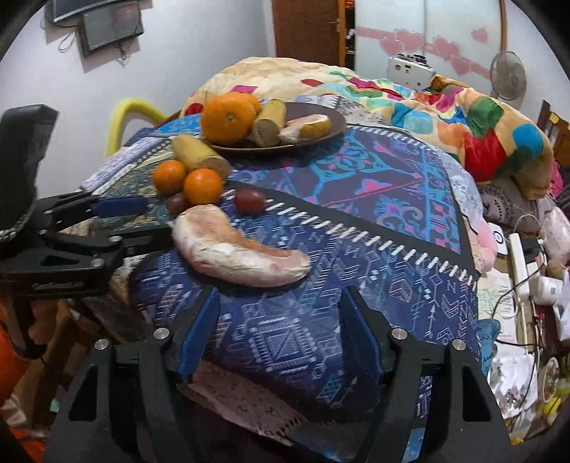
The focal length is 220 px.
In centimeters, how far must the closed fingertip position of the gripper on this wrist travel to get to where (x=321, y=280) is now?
2.7

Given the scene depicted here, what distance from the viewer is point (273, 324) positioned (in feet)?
0.372

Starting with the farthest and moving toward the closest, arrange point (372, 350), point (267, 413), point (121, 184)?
point (121, 184), point (267, 413), point (372, 350)

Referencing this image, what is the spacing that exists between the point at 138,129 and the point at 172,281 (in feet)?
4.749

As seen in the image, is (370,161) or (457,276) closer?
(457,276)

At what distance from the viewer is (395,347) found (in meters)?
0.063

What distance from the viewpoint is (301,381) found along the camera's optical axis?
0.096m

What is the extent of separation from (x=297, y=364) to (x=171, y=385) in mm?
69

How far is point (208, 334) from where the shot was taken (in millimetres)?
92

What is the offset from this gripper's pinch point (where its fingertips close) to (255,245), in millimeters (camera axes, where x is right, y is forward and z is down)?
(-15, 0, -31)

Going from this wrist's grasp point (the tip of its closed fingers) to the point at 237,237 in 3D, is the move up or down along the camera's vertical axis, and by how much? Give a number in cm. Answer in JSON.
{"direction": "up", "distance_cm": 3.6}

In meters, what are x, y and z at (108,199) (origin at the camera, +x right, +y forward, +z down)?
(-0.153, 0.153, -0.033)

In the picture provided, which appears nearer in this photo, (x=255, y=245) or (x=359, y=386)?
(x=359, y=386)

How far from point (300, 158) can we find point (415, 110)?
0.507 m

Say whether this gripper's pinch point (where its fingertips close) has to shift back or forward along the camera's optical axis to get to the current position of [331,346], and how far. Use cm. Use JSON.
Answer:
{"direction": "back", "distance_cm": 2.5}

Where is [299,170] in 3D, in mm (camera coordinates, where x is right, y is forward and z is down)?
(21, 212, -65)

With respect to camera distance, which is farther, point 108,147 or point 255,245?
point 108,147

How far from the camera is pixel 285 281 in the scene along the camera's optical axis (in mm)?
122

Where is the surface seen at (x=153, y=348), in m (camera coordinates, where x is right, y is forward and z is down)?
(-0.044, 0.060, 0.039)

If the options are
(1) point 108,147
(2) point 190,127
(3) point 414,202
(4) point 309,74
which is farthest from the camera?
(1) point 108,147

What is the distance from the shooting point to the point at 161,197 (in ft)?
0.665

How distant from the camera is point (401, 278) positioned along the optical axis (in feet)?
0.419

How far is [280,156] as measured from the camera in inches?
9.16

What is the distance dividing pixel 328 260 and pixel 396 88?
41.16 inches

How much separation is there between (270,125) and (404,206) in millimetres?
158

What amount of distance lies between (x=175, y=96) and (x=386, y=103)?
1464 mm

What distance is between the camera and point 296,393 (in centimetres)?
9.6
